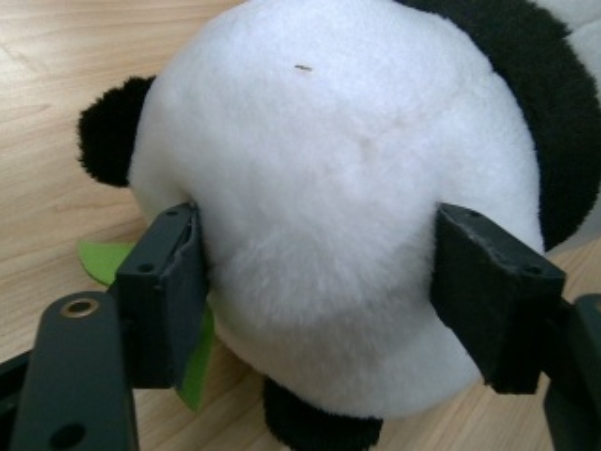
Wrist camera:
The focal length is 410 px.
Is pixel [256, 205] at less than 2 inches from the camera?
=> no
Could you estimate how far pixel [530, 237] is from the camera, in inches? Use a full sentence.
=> The range from the camera to pixel [530, 237] is 4.2 inches.
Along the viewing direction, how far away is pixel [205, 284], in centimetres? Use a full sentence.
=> Pixel [205, 284] has a depth from the camera of 9.7 centimetres.
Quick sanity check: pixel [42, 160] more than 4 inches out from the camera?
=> yes
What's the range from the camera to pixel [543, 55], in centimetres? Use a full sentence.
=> From the viewpoint of this photo, pixel [543, 55] is 12.3 centimetres away.
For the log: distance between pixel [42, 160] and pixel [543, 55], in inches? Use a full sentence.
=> Taking depth into account, pixel [42, 160] and pixel [543, 55] are 7.5 inches apart.
